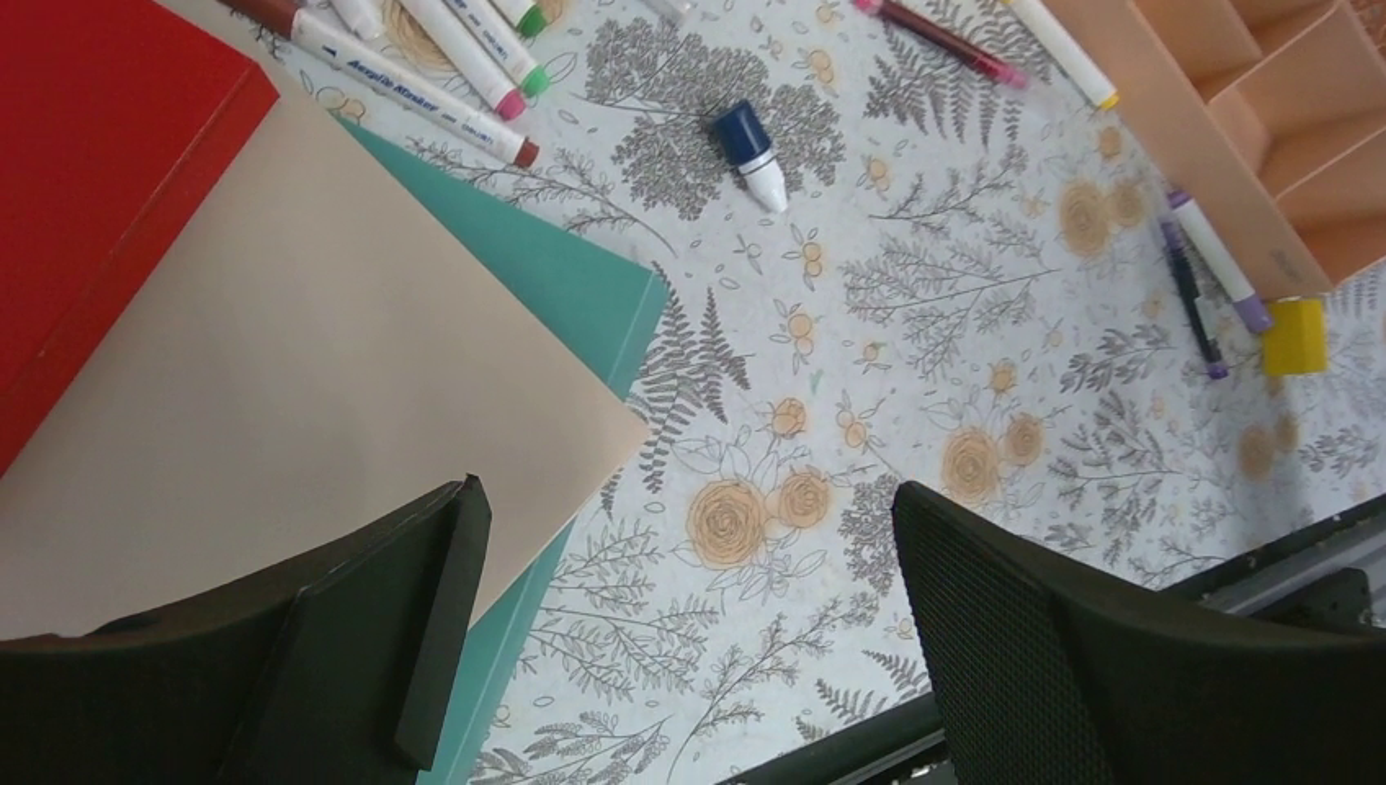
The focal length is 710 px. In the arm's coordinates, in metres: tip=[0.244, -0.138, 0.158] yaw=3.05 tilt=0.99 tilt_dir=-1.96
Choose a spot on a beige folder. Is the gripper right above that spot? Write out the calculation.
Beige folder: pixel (324, 372)
Going straight down, the gripper lands at: (560, 466)
Gap right in the image ≈ -0.078 m
Gap up in the image ≈ 0.032 m
Image right, in the arm's axes = (cos(yaw), sin(yaw)) = (cos(3.05), sin(3.05)) = (-0.996, 0.091)
Image up, in the arm's axes = (-sin(yaw), cos(yaw)) = (-0.091, -0.996)
Move = gap right * image right + gap up * image up = -0.078 * (-0.996, 0.091) + 0.032 * (-0.091, -0.996) = (0.075, -0.039) m
Target = tip + move = (0.244, -0.138) + (0.075, -0.039) = (0.319, -0.177) m
Distance to move = sqrt(0.075^2 + (-0.039)^2) = 0.085 m
Lined up (within 0.02 m)? 0.085 >= 0.02, so no
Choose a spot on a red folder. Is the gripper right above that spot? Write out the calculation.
Red folder: pixel (136, 98)
Going straight down, the gripper lands at: (560, 466)
Gap right in the image ≈ -0.129 m
Gap up in the image ≈ 0.111 m
Image right, in the arm's axes = (cos(yaw), sin(yaw)) = (cos(3.05), sin(3.05)) = (-0.996, 0.091)
Image up, in the arm's axes = (-sin(yaw), cos(yaw)) = (-0.091, -0.996)
Move = gap right * image right + gap up * image up = -0.129 * (-0.996, 0.091) + 0.111 * (-0.091, -0.996) = (0.118, -0.122) m
Target = tip + move = (0.244, -0.138) + (0.118, -0.122) = (0.362, -0.260) m
Distance to move = sqrt(0.118^2 + (-0.122)^2) = 0.170 m
Lined up (within 0.02 m)? 0.170 >= 0.02, so no
